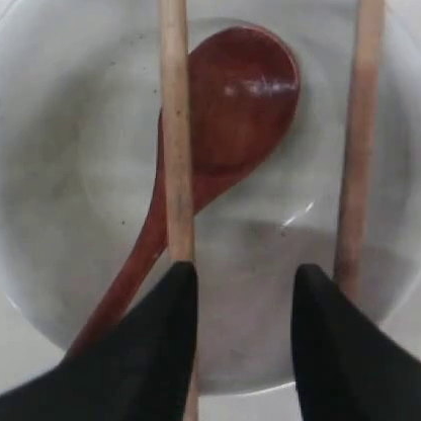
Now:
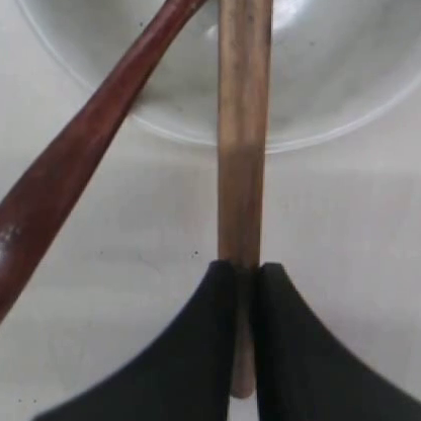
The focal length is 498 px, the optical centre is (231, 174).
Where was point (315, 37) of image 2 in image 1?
[286, 231]
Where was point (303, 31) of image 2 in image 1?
[275, 223]
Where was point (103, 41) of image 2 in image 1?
[80, 275]
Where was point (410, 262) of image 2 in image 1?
hidden
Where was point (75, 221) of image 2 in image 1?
hidden
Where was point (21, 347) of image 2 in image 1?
out of view
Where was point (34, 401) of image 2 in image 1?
out of view
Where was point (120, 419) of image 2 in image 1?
on the gripper
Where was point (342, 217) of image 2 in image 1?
hidden
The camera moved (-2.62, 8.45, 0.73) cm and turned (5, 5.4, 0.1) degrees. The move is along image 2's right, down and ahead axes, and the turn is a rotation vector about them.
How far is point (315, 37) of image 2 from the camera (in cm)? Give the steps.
Match in image 1: (286, 231)
Lens distortion: small
Corrected for the turn = (286, 231) rotated by (-5, -5.4, -0.1) degrees = (239, 275)
Disparity in y = 275 - 37 = 238 px
Pixels from centre = 275 - 174 = 101 px
Depth = (focal length * move down - pixels from centre * move ahead) / disparity = (498 * 8.45 - 101 * 0.73) / 238 = (4208.1 - 73.73) / 238 = 4134.37 / 238 = 17.4 cm
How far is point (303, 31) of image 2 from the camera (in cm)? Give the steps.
Match in image 1: (275, 223)
Lens distortion: small
Corrected for the turn = (275, 223) rotated by (-5, -5.4, -0.1) degrees = (228, 267)
Disparity in y = 267 - 31 = 236 px
Pixels from centre = 267 - 174 = 93 px
Depth = (focal length * move down - pixels from centre * move ahead) / disparity = (498 * 8.45 - 93 * 0.73) / 236 = (4208.1 - 67.89) / 236 = 4140.21 / 236 = 17.5 cm
